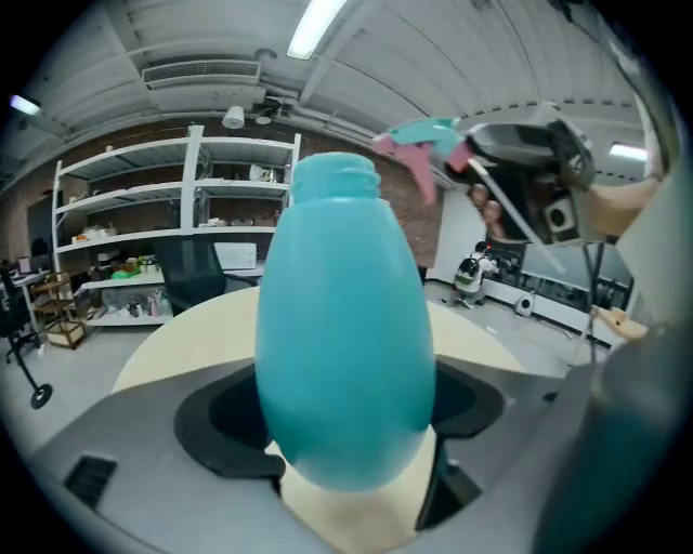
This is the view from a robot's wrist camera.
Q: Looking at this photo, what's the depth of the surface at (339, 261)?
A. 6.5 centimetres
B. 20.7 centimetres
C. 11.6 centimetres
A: A
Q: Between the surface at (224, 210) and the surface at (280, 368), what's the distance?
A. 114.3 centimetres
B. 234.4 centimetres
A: B
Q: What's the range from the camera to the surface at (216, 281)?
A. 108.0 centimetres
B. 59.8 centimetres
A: A
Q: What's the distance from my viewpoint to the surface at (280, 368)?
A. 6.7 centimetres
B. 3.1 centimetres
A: A
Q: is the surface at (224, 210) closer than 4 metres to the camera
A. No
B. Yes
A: B
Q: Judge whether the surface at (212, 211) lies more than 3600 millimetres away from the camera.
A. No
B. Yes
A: A
